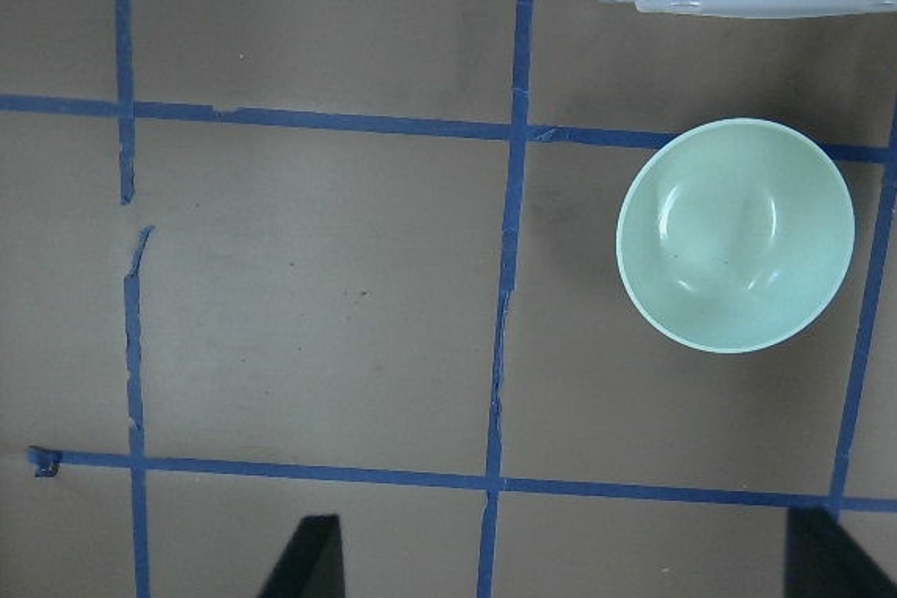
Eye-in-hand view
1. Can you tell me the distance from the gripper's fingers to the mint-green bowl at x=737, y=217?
0.343 m
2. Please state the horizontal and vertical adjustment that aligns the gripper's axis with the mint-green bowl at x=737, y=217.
right 0.135 m, up 0.053 m
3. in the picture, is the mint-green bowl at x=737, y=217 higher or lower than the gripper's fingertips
higher
